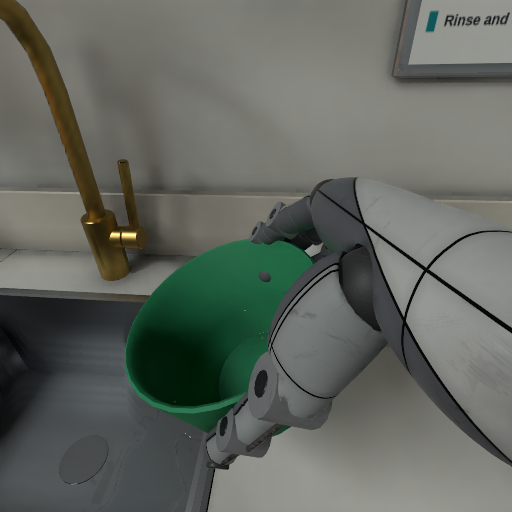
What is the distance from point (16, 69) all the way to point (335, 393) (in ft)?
1.60

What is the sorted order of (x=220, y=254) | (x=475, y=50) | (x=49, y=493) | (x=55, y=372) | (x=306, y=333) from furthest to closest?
1. (x=55, y=372)
2. (x=49, y=493)
3. (x=475, y=50)
4. (x=220, y=254)
5. (x=306, y=333)

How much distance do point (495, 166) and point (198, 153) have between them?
365 mm

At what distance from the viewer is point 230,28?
32.9 cm

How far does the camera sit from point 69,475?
37.3cm

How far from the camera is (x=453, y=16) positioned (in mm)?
297

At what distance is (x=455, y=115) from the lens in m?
0.35

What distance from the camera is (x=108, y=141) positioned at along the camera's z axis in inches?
16.08

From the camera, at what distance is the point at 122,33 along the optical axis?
1.118 feet

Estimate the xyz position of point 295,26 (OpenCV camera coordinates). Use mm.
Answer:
(41, -235, 323)

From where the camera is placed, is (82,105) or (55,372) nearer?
(82,105)

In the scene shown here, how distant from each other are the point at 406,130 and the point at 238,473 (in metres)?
0.39

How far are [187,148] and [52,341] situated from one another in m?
0.34

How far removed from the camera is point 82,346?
1.487ft

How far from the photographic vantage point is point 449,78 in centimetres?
33.5

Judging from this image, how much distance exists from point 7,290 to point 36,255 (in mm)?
87

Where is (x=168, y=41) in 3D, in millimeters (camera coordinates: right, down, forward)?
(-95, -232, 341)

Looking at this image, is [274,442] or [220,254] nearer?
[220,254]

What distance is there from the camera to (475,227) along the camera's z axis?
0.222ft

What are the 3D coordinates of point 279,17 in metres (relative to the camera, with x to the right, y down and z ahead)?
(0.024, -0.242, 0.320)

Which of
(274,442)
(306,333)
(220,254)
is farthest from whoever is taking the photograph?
(274,442)

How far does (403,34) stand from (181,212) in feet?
1.05

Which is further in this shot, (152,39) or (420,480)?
(152,39)
